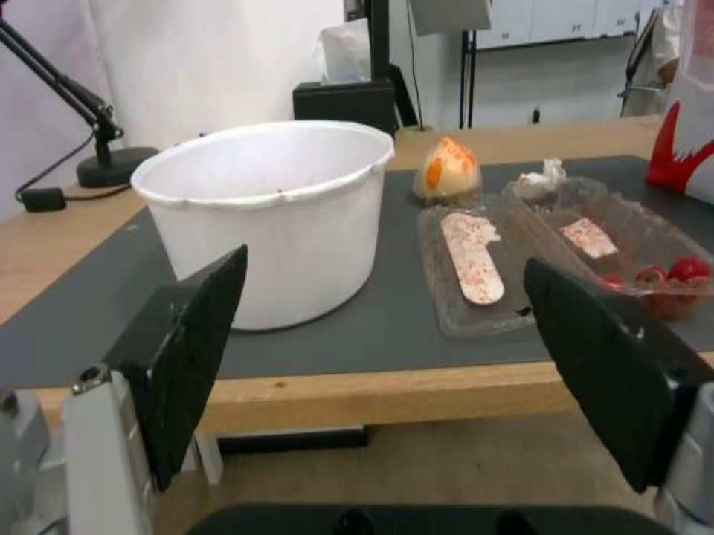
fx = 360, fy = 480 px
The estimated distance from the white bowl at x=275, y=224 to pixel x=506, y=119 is 326.3cm.
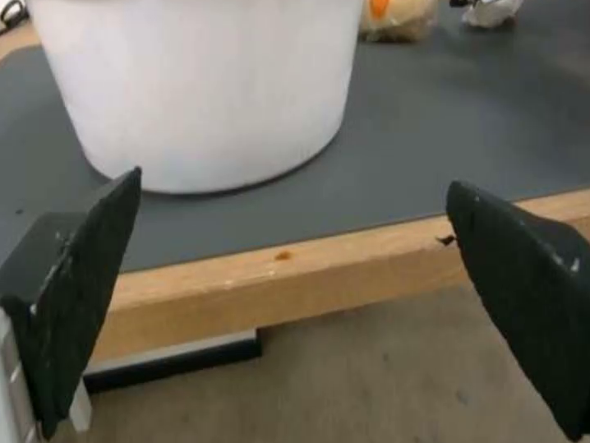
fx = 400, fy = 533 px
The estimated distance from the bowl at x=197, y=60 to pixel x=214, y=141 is 3.5cm.
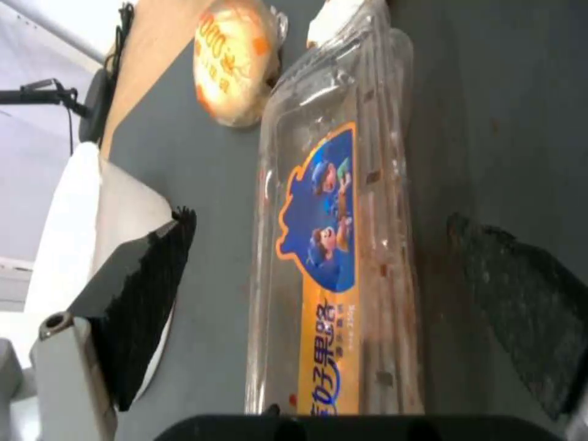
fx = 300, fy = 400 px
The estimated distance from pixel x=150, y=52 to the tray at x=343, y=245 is 52.7cm.
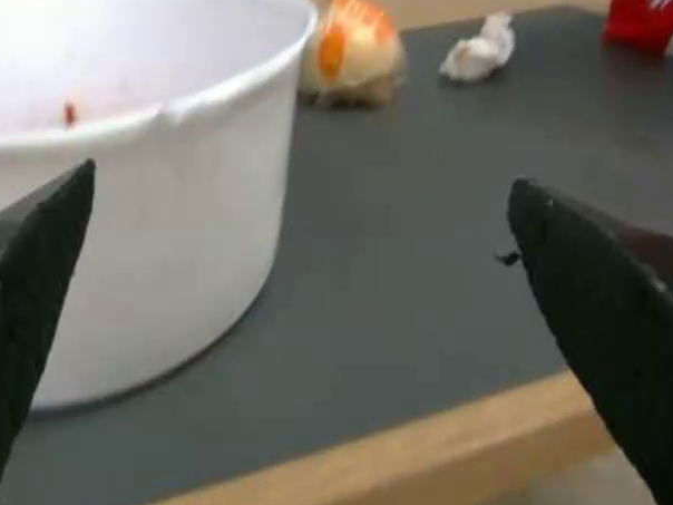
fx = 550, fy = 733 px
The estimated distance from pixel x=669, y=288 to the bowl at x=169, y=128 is 12.8cm.
